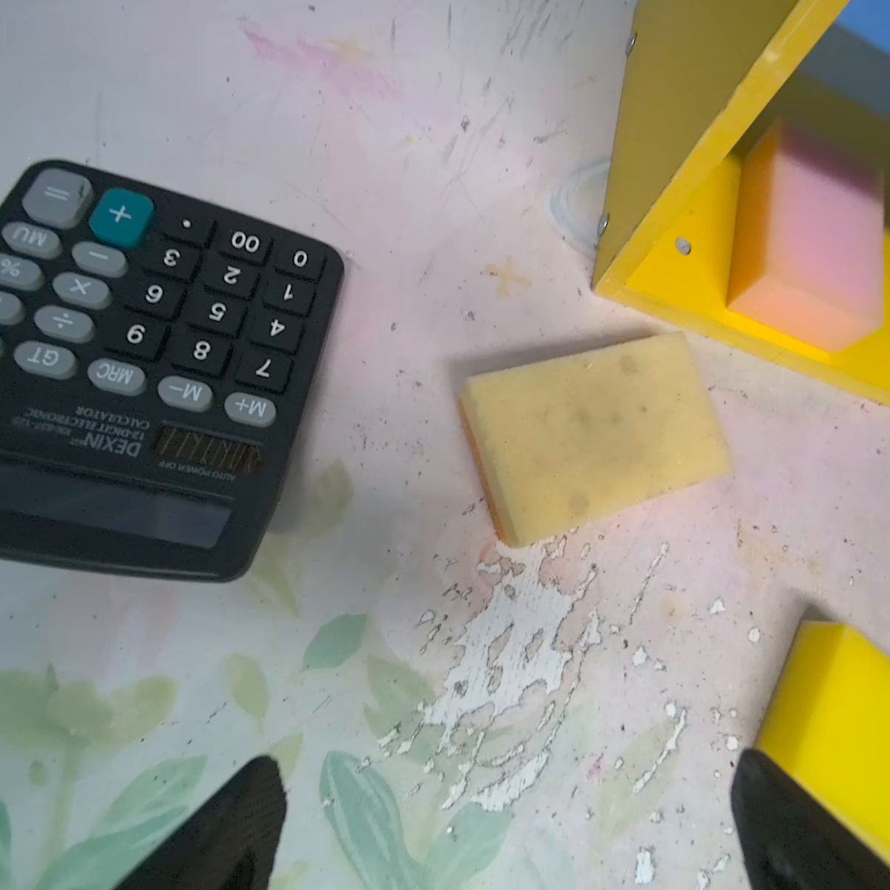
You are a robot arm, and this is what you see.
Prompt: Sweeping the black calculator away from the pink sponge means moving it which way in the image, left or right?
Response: Left

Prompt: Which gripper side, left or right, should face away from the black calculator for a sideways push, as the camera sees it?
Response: Right

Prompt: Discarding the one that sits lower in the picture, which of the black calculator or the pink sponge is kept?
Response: The pink sponge

